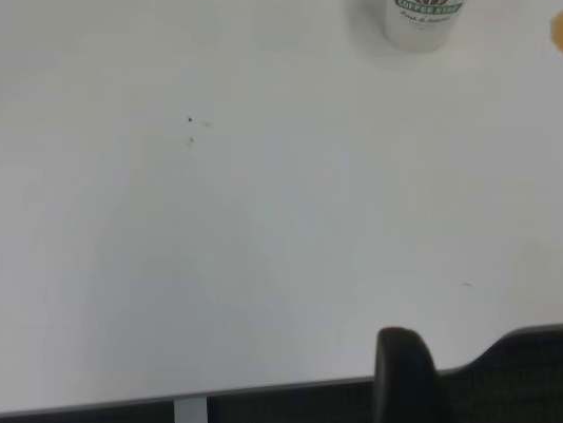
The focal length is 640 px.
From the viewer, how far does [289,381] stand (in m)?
0.463

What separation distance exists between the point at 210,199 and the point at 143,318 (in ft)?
0.363

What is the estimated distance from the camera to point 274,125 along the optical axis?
1.850 feet

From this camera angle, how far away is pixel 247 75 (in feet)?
1.927

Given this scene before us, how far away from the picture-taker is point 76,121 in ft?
1.857

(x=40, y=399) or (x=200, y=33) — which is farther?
(x=200, y=33)

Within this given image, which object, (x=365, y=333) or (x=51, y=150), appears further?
(x=51, y=150)

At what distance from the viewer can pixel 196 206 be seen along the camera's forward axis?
0.528 m

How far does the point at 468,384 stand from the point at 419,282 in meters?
0.949

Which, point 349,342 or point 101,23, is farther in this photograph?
point 101,23

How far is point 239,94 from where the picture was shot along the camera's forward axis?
578mm

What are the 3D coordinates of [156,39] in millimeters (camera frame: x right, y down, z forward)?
(-116, -160, 607)

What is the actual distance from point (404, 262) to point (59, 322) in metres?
0.267

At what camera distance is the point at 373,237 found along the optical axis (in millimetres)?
515

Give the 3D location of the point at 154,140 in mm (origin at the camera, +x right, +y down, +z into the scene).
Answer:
(-109, -61, 557)

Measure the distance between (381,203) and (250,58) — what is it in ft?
0.609

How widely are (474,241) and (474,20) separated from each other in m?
0.226

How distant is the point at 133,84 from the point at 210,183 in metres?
0.125

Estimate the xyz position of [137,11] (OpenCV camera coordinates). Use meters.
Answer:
(-0.137, -0.191, 0.622)

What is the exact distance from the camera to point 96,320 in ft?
1.592

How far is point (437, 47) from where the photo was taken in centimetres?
59.8
